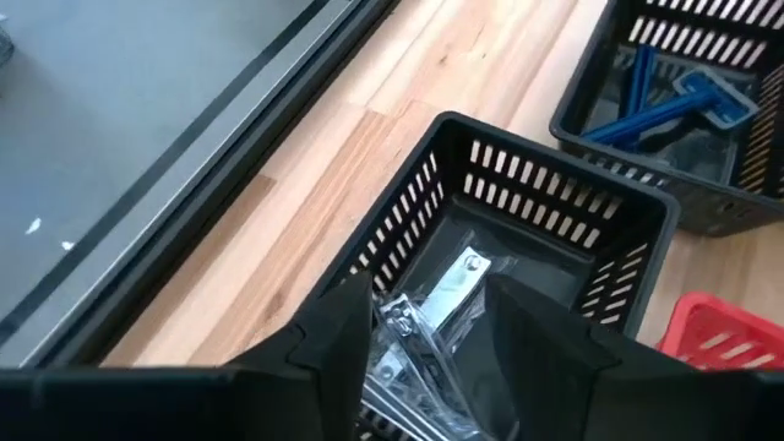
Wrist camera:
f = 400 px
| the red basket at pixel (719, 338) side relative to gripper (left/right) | right |
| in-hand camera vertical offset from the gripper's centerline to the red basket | 3 cm down |
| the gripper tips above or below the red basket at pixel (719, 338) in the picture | above |
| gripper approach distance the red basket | 3 cm |
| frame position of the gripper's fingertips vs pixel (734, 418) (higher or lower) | higher |
